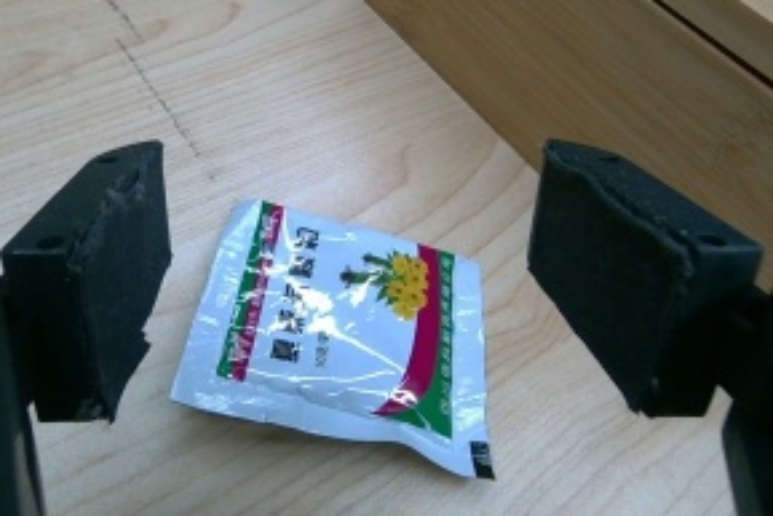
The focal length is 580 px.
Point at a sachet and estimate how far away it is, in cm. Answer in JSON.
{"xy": [335, 338], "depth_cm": 15.7}
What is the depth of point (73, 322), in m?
0.072
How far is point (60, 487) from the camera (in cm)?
13.2
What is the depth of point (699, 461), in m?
0.166
